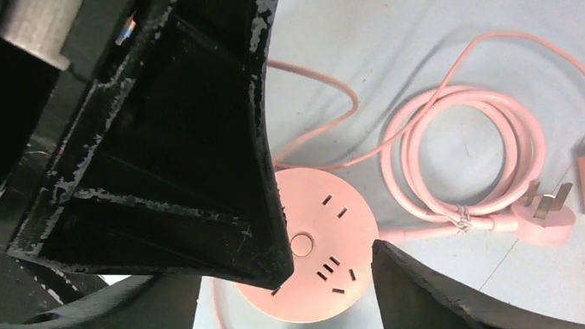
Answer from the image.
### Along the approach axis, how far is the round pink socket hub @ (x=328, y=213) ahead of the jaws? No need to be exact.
0.07 m

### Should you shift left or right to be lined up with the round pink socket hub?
right

